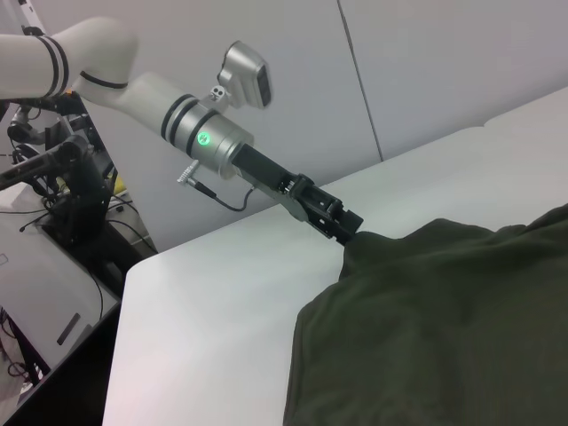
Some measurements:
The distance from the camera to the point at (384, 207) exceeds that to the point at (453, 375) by 30 centimetres.
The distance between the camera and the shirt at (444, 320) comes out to 45 centimetres.
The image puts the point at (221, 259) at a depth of 72 centimetres.
